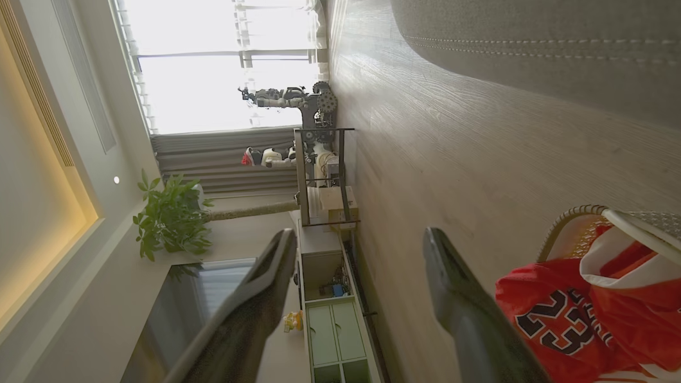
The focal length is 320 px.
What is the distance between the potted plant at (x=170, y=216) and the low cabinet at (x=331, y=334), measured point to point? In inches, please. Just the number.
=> 102.1
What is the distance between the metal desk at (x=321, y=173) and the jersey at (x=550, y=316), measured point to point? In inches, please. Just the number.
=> 113.4
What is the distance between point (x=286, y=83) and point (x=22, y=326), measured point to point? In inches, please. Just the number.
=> 126.4
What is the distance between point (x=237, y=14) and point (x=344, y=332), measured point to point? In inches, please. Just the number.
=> 133.1
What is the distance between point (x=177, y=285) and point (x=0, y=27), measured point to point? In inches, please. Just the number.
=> 103.6
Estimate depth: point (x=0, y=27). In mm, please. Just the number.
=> 2611
